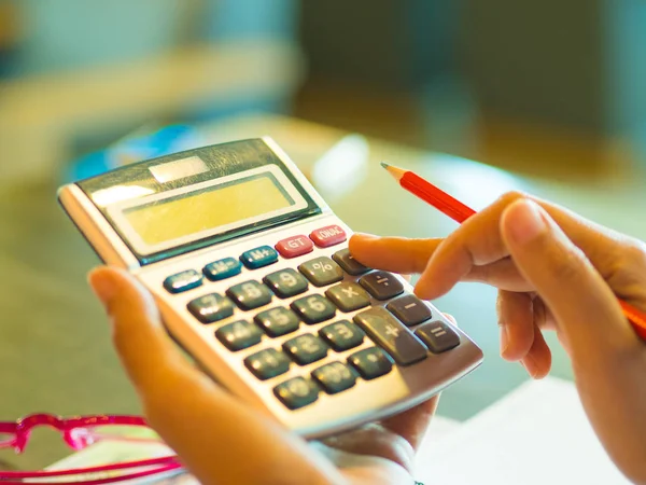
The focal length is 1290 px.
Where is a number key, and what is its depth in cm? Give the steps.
Position in the image: (211, 307)
Opposite edges: (188, 308), (233, 307)
Size in the image = √((233 - 188)² + (308 - 307)²) = 45 px
Physical size ≈ 1.4 cm
Distance = focal length · physical size / size in the image = 1290 · 1.4 / 45 = 40.1 cm
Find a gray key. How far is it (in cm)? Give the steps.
Position in the image: (391, 335)
Opposite edges: (362, 312), (422, 359)
Size in the image = √((422 - 362)² + (359 - 312)²) = 76 px
Physical size ≈ 2.5 cm
Distance = focal length · physical size / size in the image = 1290 · 2.5 / 76 = 42.4 cm
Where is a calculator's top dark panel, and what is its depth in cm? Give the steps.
Position in the image: (209, 171)
Opposite edges: (86, 193), (297, 180)
Size in the image = √((297 - 86)² + (193 - 180)²) = 211 px
Physical size ≈ 7.5 cm
Distance = focal length · physical size / size in the image = 1290 · 7.5 / 211 = 45.9 cm
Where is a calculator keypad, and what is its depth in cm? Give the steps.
Position in the image: (314, 316)
Opposite edges: (164, 286), (459, 344)
Size in the image = √((459 - 164)² + (344 - 286)²) = 301 px
Physical size ≈ 9.6 cm
Distance = focal length · physical size / size in the image = 1290 · 9.6 / 301 = 41.1 cm
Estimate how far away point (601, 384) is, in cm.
38.4
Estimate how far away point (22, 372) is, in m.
0.502
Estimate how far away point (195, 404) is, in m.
0.356
